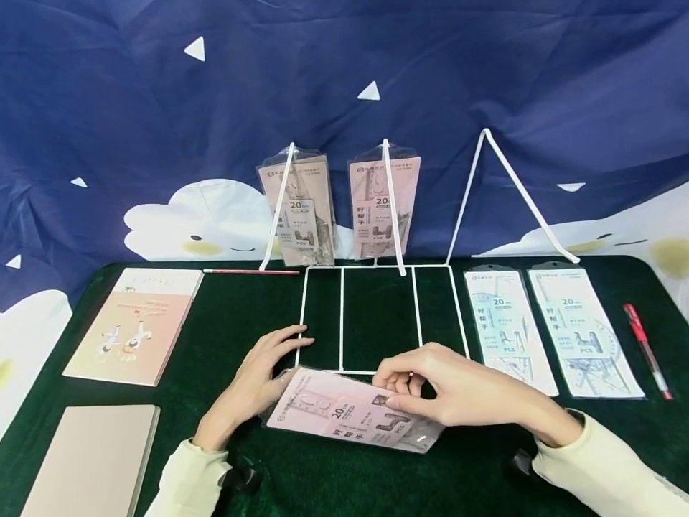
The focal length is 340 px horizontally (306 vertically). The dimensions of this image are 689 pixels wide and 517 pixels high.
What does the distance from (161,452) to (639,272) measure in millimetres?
803

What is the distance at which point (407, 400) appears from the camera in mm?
370

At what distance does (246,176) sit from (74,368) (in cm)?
46.7

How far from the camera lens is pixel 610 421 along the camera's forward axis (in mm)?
469

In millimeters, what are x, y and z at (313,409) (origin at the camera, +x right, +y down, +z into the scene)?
(-34, 181, 370)

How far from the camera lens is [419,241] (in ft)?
1.95

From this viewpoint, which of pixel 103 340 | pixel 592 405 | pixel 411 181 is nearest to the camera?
pixel 411 181

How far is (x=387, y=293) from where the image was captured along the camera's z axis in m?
0.60

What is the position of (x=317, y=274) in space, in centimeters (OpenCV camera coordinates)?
(-5.1, 3.3, 63.8)

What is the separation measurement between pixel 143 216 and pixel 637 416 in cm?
76.0

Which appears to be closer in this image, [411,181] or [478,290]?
[411,181]

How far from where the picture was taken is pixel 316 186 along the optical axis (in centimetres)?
44.6

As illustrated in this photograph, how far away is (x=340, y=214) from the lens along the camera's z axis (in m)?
0.53

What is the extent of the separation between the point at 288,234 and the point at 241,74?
24.2 cm

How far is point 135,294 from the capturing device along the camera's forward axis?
2.071ft

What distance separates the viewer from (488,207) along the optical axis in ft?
1.64

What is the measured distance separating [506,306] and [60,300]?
78.8cm

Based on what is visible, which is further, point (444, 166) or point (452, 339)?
point (452, 339)

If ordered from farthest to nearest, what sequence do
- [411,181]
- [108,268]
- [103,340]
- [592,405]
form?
[108,268], [103,340], [592,405], [411,181]

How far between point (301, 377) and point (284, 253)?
0.26 m

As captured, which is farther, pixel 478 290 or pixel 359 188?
pixel 478 290

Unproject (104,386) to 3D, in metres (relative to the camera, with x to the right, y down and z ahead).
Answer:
(-0.392, 0.233, 0.532)

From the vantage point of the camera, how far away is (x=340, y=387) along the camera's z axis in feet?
1.19
